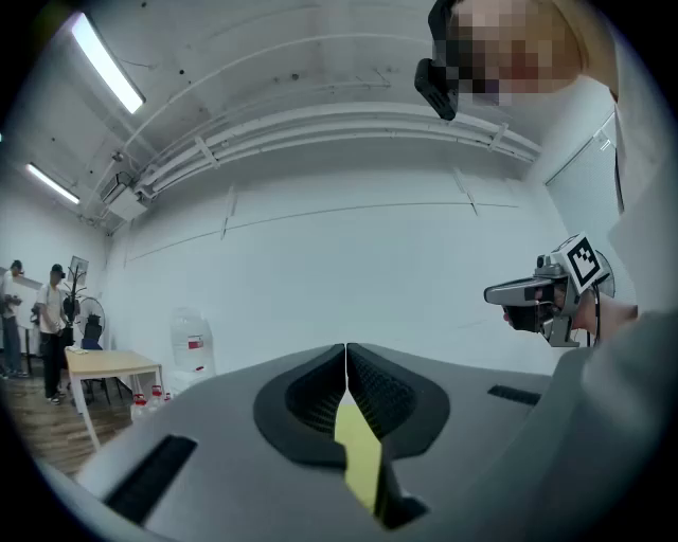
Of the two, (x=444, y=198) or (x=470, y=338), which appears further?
(x=444, y=198)

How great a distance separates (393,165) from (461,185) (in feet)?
2.541

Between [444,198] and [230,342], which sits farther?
[444,198]

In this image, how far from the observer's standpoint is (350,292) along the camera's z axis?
3.708 ft

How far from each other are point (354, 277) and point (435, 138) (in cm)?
156.2

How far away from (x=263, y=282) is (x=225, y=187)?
1.352 m

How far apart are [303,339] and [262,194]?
1.424 m

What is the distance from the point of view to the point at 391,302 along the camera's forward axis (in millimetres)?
1094

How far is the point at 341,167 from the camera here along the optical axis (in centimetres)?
147.8

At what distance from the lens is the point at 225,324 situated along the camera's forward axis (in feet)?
3.618

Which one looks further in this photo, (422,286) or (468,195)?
(468,195)

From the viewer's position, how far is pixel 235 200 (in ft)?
4.781

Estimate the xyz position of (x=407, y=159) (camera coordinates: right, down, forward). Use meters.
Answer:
(0.737, -1.222, 1.491)

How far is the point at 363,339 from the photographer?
1.034 m

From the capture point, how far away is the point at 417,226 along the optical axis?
1.248 metres

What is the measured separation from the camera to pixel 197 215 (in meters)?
1.448

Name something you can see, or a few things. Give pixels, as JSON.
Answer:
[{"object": "tablecloth", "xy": [359, 455]}]

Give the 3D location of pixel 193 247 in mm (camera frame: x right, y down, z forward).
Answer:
(-1557, -234, 1327)
